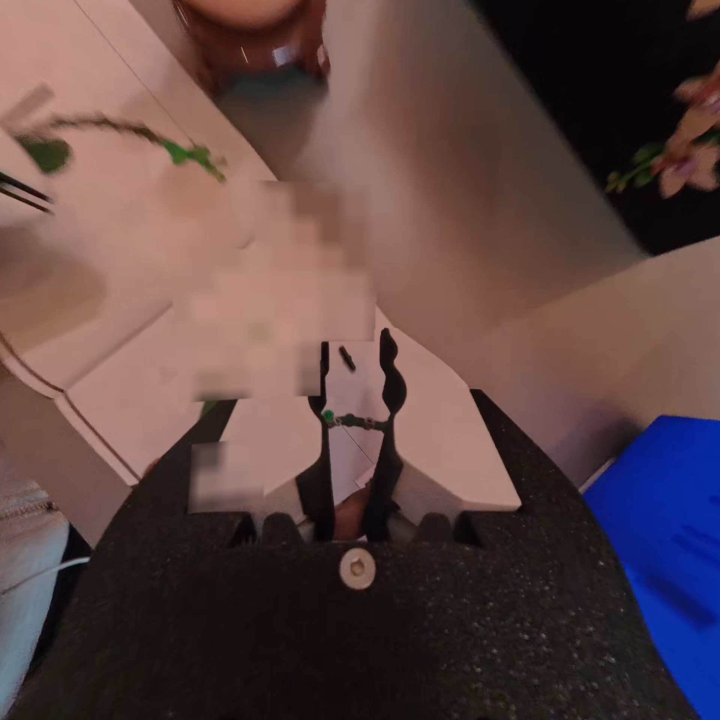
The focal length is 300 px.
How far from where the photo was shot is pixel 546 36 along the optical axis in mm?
162

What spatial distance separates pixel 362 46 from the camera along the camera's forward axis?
7.09 inches

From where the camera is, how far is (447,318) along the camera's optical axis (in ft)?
0.609

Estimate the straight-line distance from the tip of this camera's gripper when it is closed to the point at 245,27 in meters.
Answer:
0.162

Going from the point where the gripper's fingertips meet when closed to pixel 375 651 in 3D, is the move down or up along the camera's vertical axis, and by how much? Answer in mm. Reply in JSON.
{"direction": "down", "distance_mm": 50}

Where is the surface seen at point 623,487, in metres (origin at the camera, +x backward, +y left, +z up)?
(-0.161, -0.141, -0.068)

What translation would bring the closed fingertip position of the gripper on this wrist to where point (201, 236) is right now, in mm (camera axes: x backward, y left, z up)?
(-32, 91, 62)

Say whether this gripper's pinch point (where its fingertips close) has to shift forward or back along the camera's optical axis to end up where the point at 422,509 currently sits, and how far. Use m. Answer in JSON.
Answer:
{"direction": "back", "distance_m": 0.075}

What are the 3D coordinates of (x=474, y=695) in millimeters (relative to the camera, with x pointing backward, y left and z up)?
(-38, -14, -42)

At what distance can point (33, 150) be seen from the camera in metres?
0.169

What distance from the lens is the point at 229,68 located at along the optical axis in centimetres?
15.9

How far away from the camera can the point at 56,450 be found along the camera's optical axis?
0.171m

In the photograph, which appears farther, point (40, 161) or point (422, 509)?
point (40, 161)

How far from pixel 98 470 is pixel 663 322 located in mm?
356

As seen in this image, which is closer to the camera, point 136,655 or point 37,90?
point 136,655

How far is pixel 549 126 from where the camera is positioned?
18.8 centimetres

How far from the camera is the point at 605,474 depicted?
17.6 centimetres

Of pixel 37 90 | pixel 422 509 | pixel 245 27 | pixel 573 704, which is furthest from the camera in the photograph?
pixel 37 90

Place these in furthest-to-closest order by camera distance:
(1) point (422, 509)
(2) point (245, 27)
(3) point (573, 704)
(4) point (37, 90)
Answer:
(4) point (37, 90) → (2) point (245, 27) → (1) point (422, 509) → (3) point (573, 704)

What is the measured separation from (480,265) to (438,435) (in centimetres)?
14.4

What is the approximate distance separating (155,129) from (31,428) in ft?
0.603

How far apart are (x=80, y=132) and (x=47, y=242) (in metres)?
0.065

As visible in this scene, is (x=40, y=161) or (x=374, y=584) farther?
(x=40, y=161)

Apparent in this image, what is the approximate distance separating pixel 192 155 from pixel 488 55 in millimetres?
188

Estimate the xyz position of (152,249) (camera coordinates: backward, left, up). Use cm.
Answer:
(-17.4, 12.0, 6.3)

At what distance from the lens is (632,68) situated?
142 mm

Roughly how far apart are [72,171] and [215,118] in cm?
8.5
